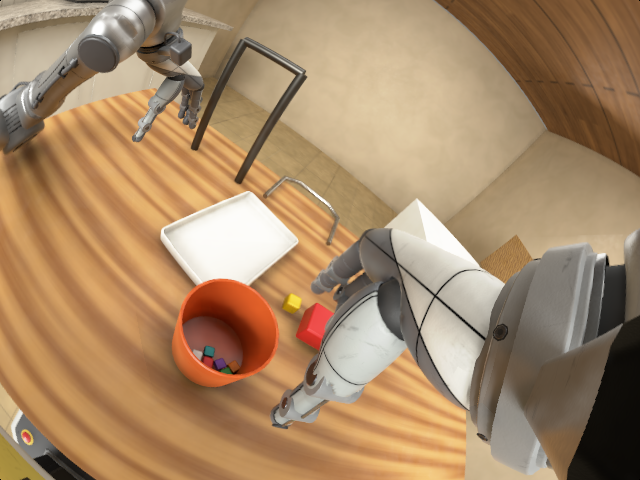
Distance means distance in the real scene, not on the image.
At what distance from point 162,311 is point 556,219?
8.983 feet

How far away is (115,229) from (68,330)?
167 mm

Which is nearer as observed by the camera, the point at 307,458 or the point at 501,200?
the point at 307,458

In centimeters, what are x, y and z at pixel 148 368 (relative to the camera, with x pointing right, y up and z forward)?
(-20.2, -15.1, 20.4)

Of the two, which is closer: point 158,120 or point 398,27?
point 158,120

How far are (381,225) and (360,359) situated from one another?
2.810 meters

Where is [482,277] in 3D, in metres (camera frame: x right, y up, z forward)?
(0.050, -0.012, 0.062)

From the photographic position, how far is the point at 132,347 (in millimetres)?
206

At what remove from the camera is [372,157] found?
303.1 cm

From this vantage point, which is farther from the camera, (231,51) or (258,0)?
(231,51)

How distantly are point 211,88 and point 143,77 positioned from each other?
1673 millimetres

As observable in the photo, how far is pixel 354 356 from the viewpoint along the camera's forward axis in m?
0.083

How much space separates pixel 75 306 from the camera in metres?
0.177

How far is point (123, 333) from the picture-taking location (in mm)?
207

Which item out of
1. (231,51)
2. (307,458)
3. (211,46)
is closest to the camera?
(307,458)

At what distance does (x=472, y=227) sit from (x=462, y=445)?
2.839 meters

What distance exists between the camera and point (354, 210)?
259.4 centimetres

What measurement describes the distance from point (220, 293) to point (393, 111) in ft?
10.069

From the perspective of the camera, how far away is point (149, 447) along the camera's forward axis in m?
0.143

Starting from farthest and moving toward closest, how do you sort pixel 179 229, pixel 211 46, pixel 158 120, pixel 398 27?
1. pixel 211 46
2. pixel 398 27
3. pixel 158 120
4. pixel 179 229

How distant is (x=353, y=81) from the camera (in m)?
2.515

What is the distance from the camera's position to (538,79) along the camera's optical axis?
52.51 inches

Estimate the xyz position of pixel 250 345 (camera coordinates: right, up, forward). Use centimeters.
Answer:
(-8.7, -13.2, 27.4)
